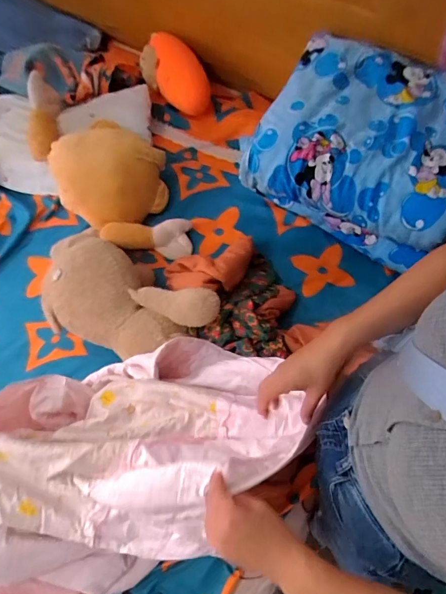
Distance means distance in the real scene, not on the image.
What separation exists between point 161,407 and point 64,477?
0.646 ft

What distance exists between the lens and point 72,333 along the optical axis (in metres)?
1.005

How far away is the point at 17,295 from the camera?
1.128 metres

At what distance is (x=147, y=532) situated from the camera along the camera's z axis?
636 mm

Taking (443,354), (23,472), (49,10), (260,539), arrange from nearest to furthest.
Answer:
(443,354) → (260,539) → (23,472) → (49,10)

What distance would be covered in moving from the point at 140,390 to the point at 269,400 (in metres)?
0.353

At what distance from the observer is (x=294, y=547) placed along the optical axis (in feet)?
1.194

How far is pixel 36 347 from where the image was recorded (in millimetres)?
1041

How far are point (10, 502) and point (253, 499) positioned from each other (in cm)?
48.3

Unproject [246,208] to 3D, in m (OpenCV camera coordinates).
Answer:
(0.073, -0.246, 1.137)

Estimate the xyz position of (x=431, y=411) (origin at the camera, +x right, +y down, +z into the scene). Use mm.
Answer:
(157, 86, 268)

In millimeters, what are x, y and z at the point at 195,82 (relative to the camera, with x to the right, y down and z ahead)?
(-75, -661, 1310)

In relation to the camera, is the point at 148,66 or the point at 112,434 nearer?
the point at 112,434

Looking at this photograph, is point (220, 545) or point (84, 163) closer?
point (220, 545)

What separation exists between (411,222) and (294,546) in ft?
2.302

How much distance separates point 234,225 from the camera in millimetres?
1137

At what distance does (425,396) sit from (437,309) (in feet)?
0.237

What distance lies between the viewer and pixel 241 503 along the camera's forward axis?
0.411 meters

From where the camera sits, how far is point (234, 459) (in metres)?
0.481

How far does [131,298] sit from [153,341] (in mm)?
114

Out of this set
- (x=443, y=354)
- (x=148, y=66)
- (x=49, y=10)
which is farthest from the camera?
(x=49, y=10)

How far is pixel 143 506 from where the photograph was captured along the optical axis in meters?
0.541

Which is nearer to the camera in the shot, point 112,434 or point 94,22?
point 112,434
